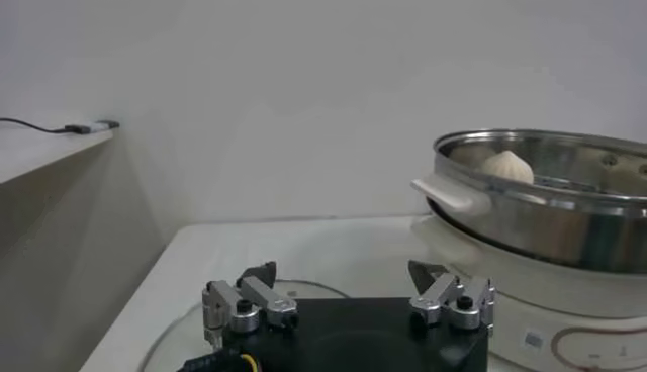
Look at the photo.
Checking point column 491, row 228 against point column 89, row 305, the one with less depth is point column 491, row 228.
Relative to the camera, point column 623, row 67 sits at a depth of 65 cm.
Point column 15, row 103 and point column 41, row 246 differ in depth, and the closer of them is point column 15, row 103.
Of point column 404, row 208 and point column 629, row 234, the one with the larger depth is point column 404, row 208.
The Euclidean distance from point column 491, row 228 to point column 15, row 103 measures 82 cm.
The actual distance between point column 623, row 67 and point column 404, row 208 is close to 51 cm.
